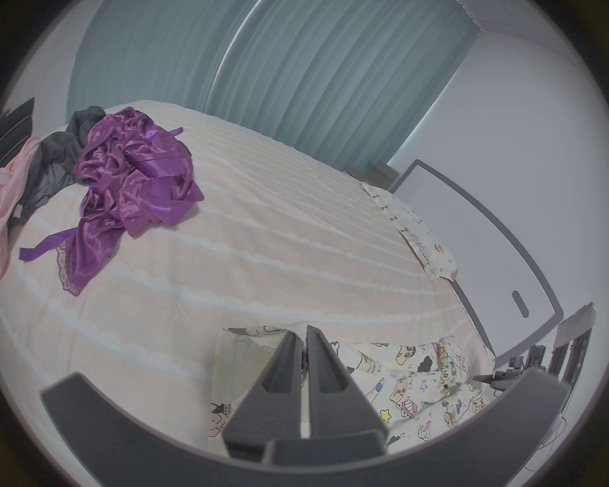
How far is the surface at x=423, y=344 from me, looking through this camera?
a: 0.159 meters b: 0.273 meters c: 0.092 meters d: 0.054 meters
b
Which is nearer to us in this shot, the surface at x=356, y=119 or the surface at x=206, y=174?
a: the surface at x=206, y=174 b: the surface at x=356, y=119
a
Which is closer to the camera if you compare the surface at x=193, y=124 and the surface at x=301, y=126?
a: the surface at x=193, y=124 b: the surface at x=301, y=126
a
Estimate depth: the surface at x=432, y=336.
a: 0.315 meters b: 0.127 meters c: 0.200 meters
a
